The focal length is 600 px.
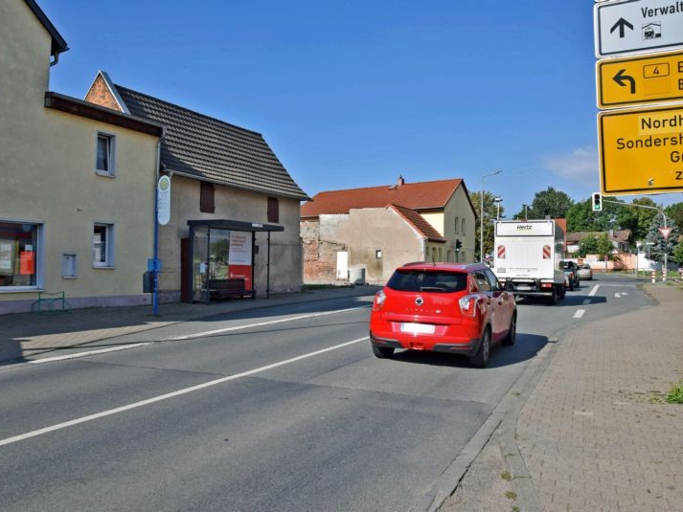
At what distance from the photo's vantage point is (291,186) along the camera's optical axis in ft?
90.4

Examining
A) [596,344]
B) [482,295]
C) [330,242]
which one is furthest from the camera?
[330,242]

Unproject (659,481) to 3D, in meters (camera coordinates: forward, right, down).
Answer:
(4.35, 2.31, 1.65)

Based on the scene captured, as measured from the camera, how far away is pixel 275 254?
85.5 ft

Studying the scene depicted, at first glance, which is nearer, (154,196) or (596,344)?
(596,344)

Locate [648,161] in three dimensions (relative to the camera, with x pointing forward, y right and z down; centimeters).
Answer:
(715, 366, -113)

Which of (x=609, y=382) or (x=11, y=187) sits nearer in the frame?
(x=609, y=382)

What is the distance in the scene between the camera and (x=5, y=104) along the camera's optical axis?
49.1ft

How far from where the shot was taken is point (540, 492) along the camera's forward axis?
4221 mm

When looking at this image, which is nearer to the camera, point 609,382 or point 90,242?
point 609,382

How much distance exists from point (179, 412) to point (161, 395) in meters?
0.90

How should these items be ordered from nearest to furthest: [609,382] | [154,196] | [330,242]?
[609,382] → [154,196] → [330,242]

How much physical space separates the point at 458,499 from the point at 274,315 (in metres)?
13.5

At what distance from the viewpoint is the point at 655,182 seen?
7.06 metres

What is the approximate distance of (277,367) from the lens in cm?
921

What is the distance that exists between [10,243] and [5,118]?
313cm

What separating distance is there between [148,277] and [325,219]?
105ft

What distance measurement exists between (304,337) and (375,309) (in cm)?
329

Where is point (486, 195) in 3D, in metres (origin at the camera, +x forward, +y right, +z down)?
(76.61, 18.51, -7.72)

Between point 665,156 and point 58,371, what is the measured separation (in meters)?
8.64

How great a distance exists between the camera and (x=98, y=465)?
4.77 meters

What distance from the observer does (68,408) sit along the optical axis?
657 centimetres

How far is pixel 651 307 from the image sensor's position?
843 inches
